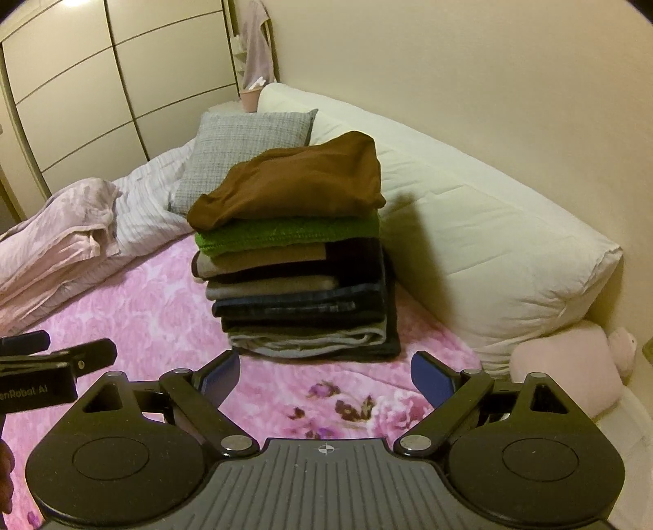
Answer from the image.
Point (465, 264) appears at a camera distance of 50.9cm.
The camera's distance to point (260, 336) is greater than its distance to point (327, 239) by 11.8cm.
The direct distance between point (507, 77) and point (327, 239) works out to 49.6cm.
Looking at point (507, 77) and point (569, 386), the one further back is point (507, 77).
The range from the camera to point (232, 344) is 59.0cm.
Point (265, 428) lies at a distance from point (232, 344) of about 18.5cm.
